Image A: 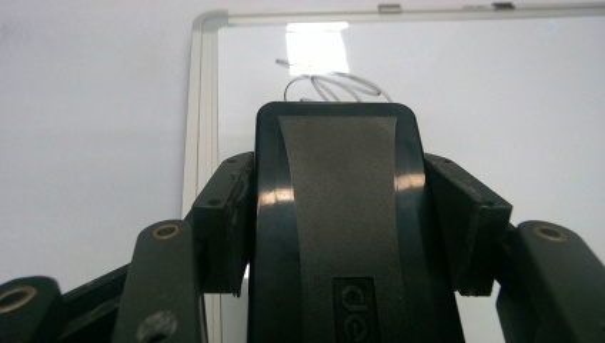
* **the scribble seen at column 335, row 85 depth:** 20.4 centimetres
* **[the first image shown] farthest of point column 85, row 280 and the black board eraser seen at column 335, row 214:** point column 85, row 280
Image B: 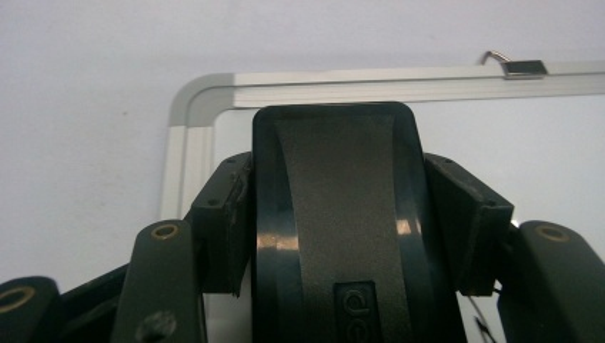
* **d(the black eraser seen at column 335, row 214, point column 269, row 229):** 1.8 centimetres
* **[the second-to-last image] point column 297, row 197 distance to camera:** 8.3 centimetres
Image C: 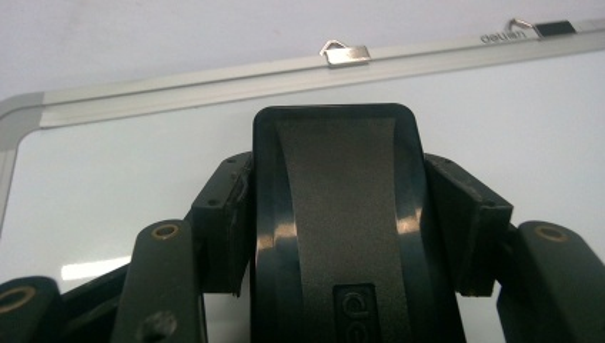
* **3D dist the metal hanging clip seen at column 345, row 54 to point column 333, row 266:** 9.4 centimetres
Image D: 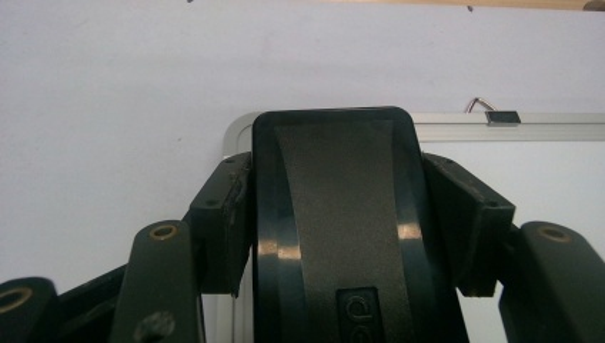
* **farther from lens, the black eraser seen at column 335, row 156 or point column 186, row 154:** point column 186, row 154
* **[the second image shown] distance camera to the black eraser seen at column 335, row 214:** 8.1 centimetres
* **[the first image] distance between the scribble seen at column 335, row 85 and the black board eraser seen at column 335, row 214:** 14.1 centimetres
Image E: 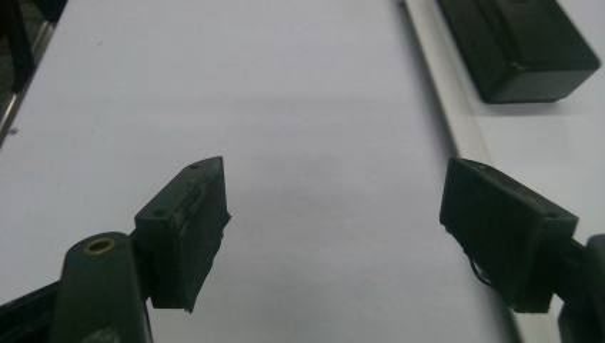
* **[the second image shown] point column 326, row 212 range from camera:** 8.1 centimetres
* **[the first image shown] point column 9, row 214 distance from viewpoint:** 15.0 centimetres
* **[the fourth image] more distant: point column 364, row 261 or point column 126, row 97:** point column 126, row 97
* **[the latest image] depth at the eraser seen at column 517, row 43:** 17.1 centimetres
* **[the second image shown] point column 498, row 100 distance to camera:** 13.2 centimetres
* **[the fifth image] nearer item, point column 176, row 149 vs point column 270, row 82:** point column 176, row 149
